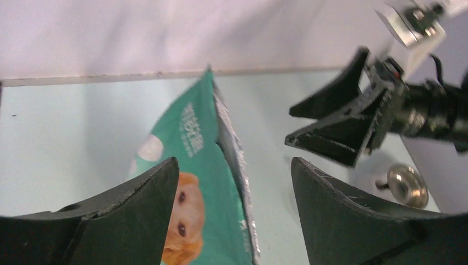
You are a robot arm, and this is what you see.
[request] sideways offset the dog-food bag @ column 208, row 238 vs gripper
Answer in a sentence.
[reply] The sideways correction needed to align the end effector with the dog-food bag is 26 mm to the left.
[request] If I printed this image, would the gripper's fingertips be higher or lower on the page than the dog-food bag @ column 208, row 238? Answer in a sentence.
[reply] In the image, the gripper's fingertips appear higher than the dog-food bag @ column 208, row 238.
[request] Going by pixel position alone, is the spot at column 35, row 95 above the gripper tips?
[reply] Yes.
